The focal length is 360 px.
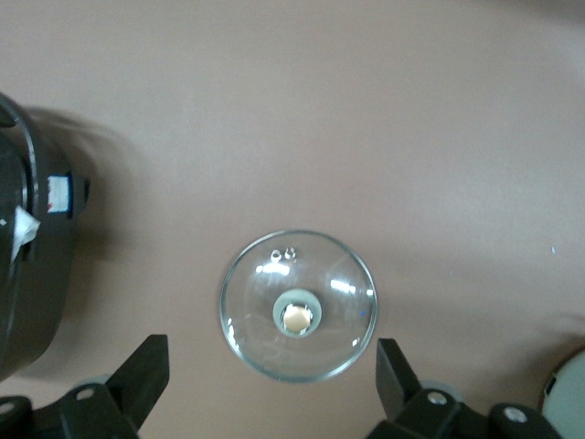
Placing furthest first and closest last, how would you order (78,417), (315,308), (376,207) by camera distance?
(376,207)
(315,308)
(78,417)

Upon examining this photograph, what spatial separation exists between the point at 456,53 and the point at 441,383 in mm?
510

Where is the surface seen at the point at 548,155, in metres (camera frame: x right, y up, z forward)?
(0.386, 0.103, 0.534)

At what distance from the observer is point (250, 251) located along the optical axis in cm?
54.7

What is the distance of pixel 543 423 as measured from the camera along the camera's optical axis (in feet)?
0.31

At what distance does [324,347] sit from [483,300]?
0.26 metres

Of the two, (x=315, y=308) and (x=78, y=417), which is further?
(x=315, y=308)

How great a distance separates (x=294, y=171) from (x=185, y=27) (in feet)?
0.89

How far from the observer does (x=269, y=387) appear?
0.56 m

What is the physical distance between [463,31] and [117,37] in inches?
20.42

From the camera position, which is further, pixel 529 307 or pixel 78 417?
pixel 529 307

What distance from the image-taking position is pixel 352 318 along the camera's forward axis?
55.3cm

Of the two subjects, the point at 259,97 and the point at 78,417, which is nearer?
the point at 78,417

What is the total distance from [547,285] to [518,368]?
13.8cm

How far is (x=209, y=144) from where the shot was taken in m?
0.54

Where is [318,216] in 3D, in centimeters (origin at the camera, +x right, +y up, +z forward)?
(3.5, 1.1, 54.3)

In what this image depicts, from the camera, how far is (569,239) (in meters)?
0.54

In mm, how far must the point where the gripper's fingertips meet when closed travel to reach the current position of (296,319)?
327

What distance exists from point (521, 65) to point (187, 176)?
1.738 feet

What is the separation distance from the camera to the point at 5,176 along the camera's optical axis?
15.27 inches

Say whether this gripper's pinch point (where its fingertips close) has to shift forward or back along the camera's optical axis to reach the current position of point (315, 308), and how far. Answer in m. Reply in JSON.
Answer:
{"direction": "forward", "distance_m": 0.345}

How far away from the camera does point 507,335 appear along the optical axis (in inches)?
21.75

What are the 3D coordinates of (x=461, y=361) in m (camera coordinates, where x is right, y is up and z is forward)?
(0.262, -0.218, 0.556)

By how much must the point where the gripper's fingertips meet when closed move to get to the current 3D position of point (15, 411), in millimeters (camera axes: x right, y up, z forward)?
(-65, 12, -70)

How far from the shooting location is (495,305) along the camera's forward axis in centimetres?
55.0

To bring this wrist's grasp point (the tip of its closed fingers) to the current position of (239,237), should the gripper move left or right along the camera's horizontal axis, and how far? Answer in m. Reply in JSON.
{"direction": "left", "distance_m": 0.075}

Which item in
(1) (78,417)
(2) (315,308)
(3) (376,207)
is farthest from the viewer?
(3) (376,207)
